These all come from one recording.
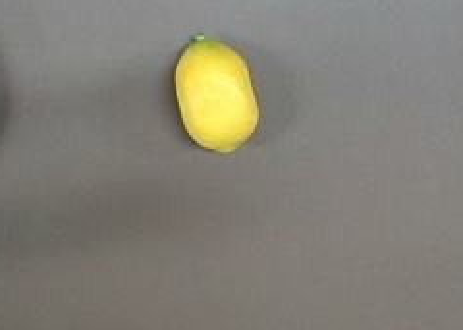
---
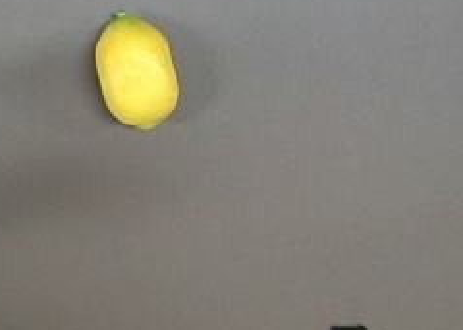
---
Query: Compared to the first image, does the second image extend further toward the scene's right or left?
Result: Right
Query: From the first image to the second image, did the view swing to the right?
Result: Yes
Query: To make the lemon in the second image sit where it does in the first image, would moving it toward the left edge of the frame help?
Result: No
